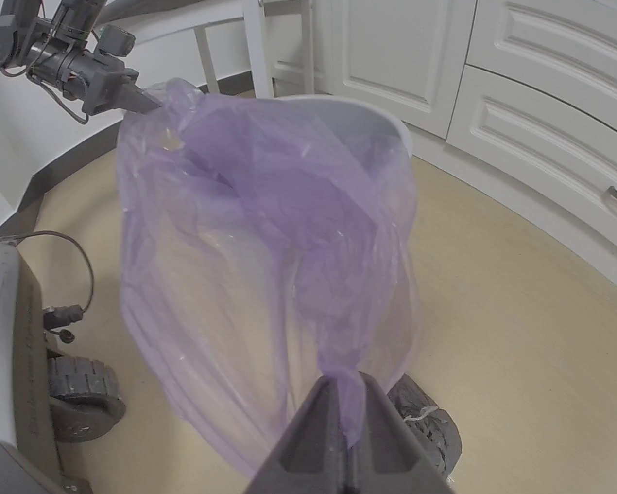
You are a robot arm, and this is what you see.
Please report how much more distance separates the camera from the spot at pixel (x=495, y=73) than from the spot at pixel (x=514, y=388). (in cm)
8.3 cm.

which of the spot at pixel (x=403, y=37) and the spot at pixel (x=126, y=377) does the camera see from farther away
The spot at pixel (x=403, y=37).

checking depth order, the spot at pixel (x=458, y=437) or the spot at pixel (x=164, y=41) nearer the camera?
The spot at pixel (x=458, y=437).

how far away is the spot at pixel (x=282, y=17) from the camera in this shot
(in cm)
67.4 cm.

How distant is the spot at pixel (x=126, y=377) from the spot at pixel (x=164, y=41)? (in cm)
114.7 cm.

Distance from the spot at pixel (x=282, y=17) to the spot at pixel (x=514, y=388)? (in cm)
112.9 cm.

